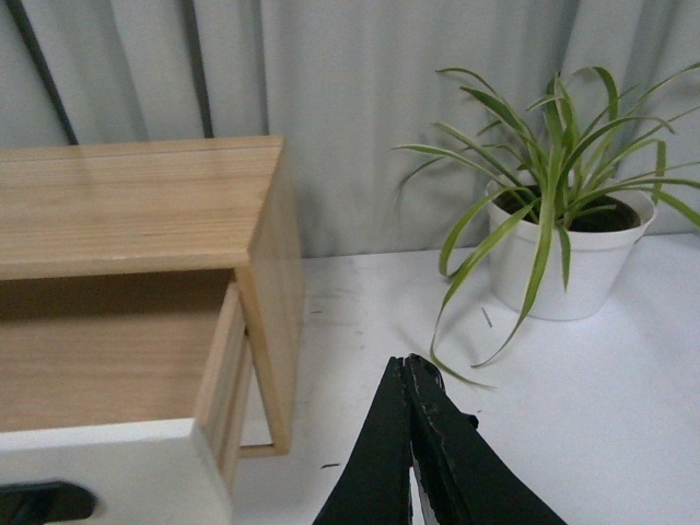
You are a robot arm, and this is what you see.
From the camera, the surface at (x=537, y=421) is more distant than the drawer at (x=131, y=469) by 9in.
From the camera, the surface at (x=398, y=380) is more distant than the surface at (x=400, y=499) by 1in.
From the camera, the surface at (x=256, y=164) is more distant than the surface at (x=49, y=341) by 3in.
